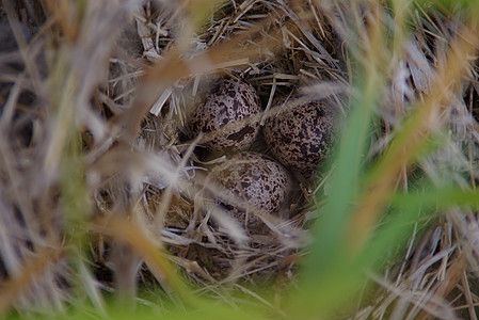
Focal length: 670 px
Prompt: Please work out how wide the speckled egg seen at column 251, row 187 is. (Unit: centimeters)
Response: Approx. 1.6 cm

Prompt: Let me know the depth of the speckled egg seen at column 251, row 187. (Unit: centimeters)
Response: Approx. 15.2 cm

